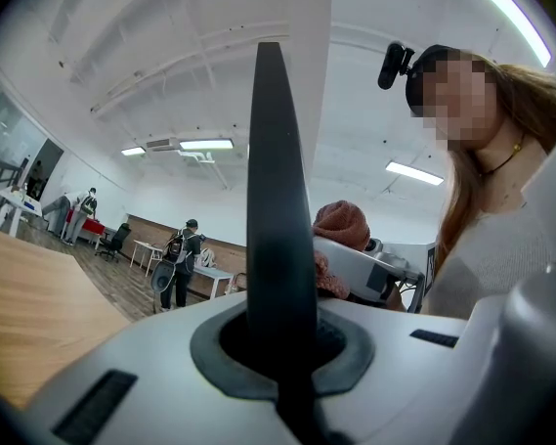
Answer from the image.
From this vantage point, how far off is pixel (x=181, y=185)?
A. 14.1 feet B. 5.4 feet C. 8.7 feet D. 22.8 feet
A. 14.1 feet
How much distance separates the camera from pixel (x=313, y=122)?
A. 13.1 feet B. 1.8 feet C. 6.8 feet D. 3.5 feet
D. 3.5 feet
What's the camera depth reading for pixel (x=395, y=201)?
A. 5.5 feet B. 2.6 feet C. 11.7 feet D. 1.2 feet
C. 11.7 feet
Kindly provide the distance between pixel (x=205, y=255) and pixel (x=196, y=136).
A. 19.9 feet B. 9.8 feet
B. 9.8 feet
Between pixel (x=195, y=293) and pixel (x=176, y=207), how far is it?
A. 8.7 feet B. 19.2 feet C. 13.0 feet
A. 8.7 feet
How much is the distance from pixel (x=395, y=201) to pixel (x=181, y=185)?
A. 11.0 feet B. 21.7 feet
B. 21.7 feet
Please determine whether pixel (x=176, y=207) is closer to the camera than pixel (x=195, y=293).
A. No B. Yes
A. No
